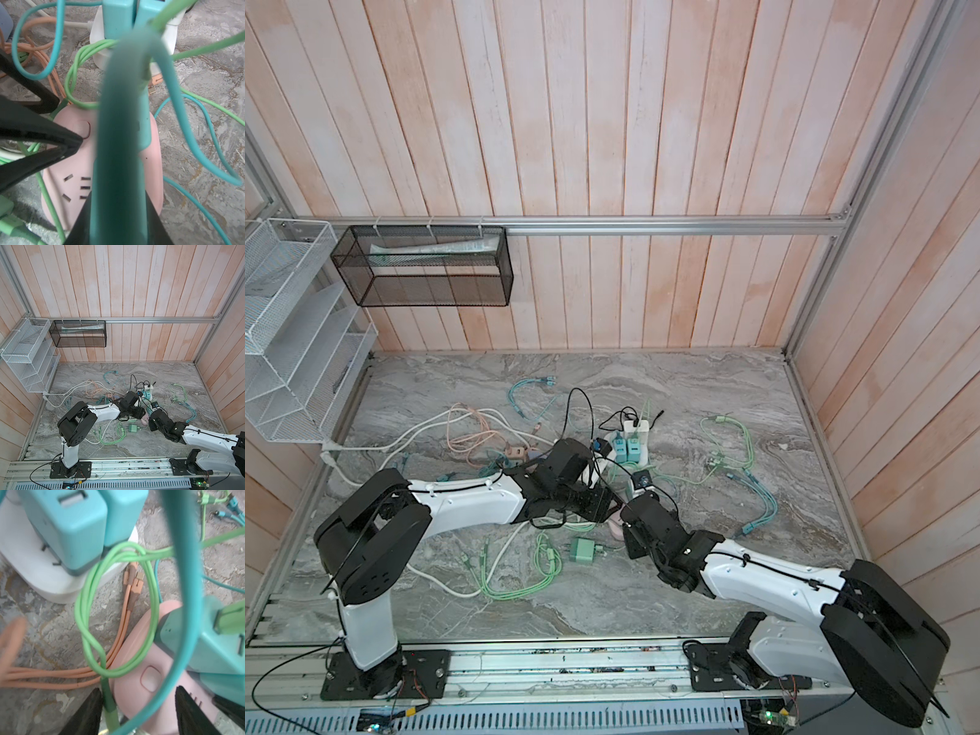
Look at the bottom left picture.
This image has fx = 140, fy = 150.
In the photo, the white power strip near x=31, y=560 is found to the left of the gripper.
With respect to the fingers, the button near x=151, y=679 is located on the right.
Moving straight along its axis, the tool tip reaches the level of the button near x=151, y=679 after 1.1 centimeters.
